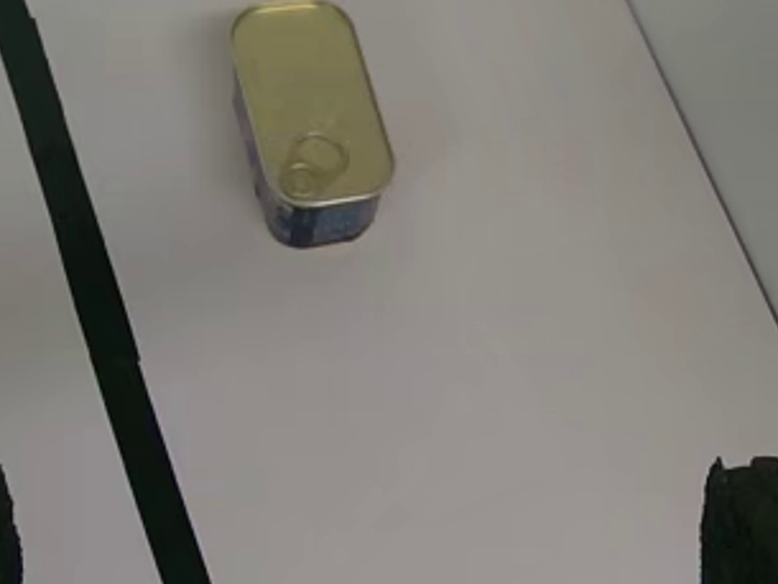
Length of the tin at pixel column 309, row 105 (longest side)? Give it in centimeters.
10.8

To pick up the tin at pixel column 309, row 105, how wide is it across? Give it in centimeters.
5.9

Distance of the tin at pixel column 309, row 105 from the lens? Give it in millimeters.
430

